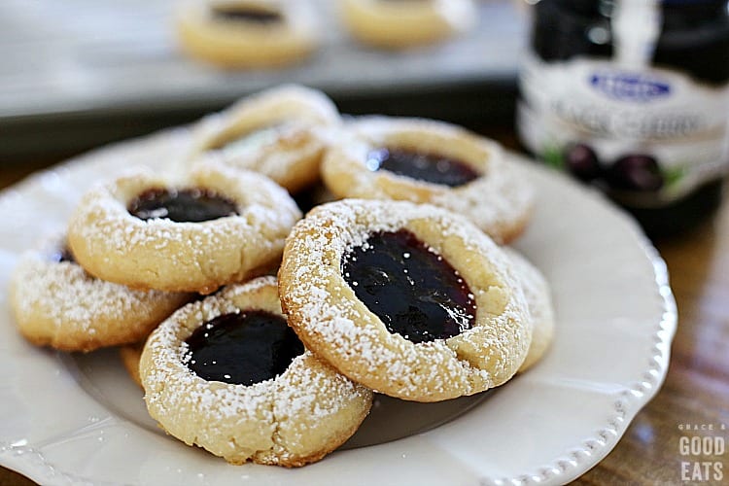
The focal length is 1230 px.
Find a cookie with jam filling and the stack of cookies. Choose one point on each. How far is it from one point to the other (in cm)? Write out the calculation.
Cookie with jam filling: pixel (405, 298), depth ≈ 25.1 cm
Stack of cookies: pixel (298, 281), depth ≈ 24.7 cm
Gap in the image plane ≈ 2.2 cm
Depth gap = 25.1 − 24.7 = 0.4 cm
Straight-line distance = √(gap in the image plane² + depth gap²) = √(2.2² + 0.4²) = 2.2 cm
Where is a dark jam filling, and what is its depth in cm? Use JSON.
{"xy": [409, 287], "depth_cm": 25.4}
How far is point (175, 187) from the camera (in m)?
0.29
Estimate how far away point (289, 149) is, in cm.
30.6
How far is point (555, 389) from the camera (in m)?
0.26
